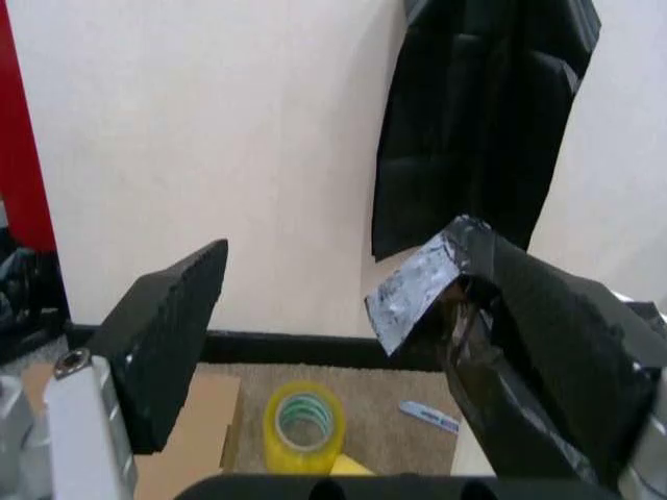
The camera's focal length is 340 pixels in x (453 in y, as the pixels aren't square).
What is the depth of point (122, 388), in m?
0.071
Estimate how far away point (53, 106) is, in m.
0.449
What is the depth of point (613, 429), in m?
0.076
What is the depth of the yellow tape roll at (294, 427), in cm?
50.8
